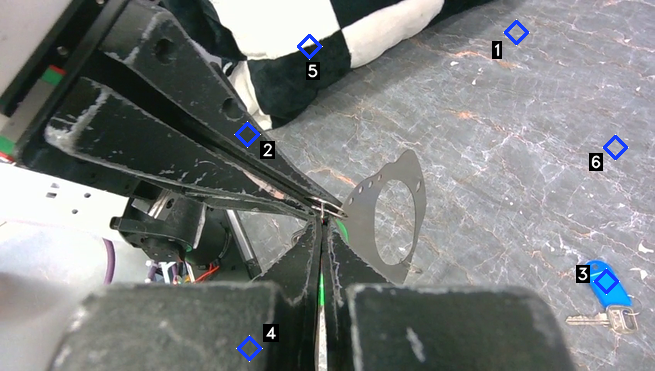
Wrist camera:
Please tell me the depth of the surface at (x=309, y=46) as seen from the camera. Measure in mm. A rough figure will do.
412

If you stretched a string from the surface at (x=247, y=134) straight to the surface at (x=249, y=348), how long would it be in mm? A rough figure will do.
114

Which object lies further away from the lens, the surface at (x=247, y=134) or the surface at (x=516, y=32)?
surface at (x=516, y=32)

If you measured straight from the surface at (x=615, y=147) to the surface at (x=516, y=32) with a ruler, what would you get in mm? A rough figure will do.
215

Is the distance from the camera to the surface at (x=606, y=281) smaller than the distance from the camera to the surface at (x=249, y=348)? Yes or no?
no

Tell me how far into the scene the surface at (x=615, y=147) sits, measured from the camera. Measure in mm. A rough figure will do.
365

